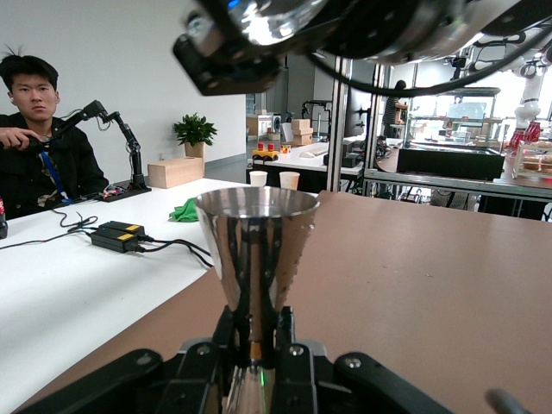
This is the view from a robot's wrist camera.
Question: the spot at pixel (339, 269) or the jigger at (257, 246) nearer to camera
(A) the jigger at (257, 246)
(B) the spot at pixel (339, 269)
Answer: (A) the jigger at (257, 246)

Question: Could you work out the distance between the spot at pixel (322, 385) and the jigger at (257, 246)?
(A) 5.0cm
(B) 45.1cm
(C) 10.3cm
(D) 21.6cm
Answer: (A) 5.0cm

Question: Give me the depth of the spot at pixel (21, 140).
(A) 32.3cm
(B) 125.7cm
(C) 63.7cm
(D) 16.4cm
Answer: (B) 125.7cm

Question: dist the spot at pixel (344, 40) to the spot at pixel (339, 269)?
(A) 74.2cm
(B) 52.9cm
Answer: (B) 52.9cm

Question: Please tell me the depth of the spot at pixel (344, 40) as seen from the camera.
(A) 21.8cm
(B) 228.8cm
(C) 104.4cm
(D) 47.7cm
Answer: (A) 21.8cm

